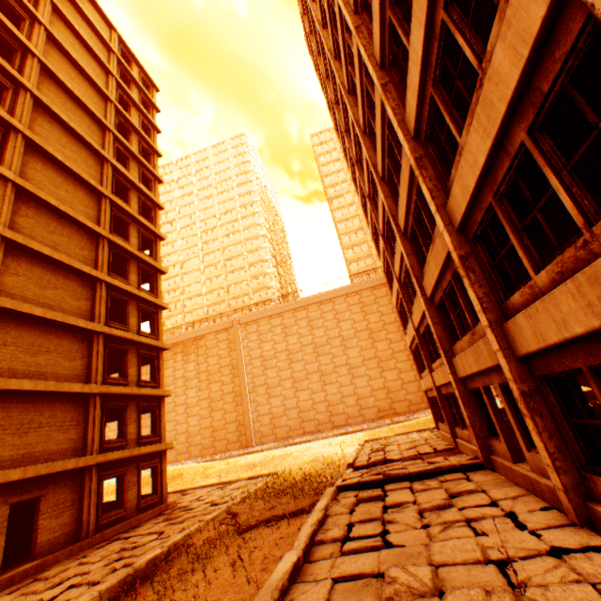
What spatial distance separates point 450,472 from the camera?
32.0 ft

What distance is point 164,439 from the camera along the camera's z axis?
59.8ft

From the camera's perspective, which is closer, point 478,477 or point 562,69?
point 562,69

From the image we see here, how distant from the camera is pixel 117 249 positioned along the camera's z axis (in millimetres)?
19031

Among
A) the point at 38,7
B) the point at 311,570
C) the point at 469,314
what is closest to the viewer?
the point at 311,570

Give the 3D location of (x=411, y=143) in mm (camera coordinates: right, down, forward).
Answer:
(2989, -4224, 8070)

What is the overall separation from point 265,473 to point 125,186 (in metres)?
22.7

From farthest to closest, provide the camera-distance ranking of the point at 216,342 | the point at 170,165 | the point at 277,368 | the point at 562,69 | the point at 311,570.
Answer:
the point at 170,165, the point at 216,342, the point at 277,368, the point at 311,570, the point at 562,69

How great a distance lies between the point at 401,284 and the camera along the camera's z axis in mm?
17109

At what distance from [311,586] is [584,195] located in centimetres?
674

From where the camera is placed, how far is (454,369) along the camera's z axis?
1057 centimetres

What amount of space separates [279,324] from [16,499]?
3564 cm

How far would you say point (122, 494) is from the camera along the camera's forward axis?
14.7m

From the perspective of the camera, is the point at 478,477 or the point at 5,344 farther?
the point at 5,344

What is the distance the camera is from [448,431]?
1579cm

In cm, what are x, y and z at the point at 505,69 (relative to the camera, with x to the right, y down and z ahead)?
(265, -298, 388)

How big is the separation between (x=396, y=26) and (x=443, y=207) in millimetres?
4536

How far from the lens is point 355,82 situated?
13867 millimetres

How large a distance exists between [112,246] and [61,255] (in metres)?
3.98

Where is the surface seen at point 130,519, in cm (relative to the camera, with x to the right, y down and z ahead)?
(-808, 1040, 1425)

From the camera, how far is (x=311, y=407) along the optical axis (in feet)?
133

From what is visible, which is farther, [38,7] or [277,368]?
[277,368]

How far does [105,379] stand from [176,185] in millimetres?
70080
